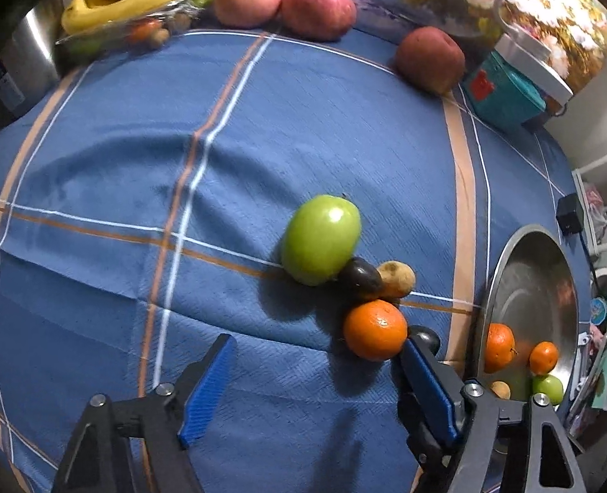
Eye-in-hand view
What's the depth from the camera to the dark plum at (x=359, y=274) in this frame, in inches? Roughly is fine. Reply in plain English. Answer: In camera coordinates, the dark plum at (x=359, y=274) has a depth of 5 in.
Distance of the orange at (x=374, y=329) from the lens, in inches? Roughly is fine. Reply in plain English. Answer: Relative to the camera, the orange at (x=374, y=329) sits at a depth of 5 in.
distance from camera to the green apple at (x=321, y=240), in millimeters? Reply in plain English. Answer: Along the camera's viewing axis, the green apple at (x=321, y=240) is 127 mm out.
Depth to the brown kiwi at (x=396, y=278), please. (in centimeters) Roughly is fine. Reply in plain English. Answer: Measured from the camera, the brown kiwi at (x=396, y=278) is 14 cm away.
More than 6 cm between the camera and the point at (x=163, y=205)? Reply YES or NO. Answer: YES
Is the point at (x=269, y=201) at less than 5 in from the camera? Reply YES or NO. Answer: NO
